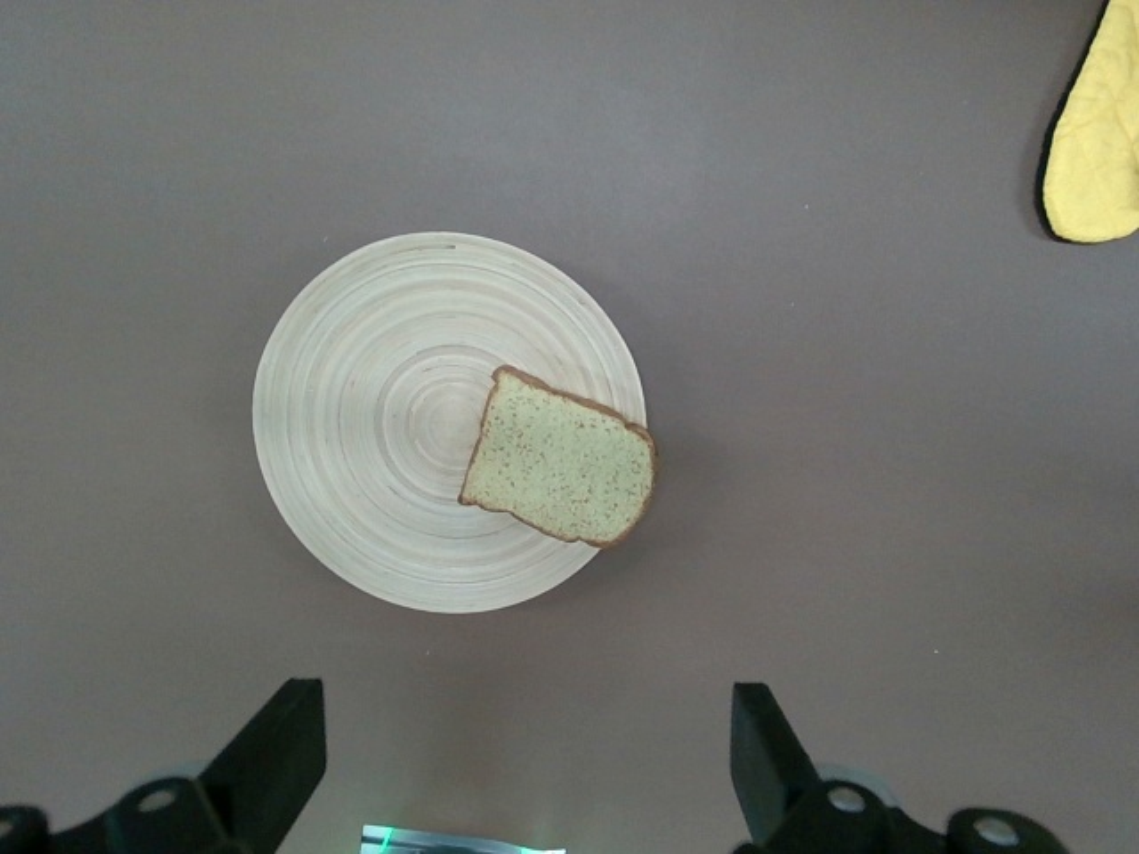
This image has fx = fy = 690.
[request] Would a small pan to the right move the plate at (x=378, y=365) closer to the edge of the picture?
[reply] yes
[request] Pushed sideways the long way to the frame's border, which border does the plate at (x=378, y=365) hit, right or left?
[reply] right
